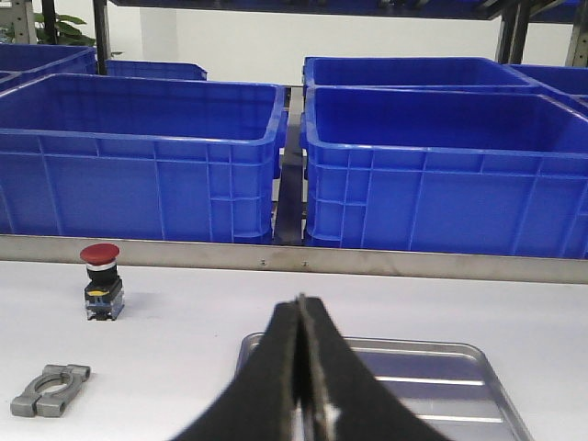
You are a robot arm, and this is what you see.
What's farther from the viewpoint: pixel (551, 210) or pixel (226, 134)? Pixel (226, 134)
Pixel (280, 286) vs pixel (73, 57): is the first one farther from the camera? No
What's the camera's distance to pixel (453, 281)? Around 0.596 m
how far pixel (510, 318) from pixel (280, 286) Around 0.268 m
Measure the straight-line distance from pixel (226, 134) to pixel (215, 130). Around 0.022 m
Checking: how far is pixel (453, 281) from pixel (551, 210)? Around 0.148 m
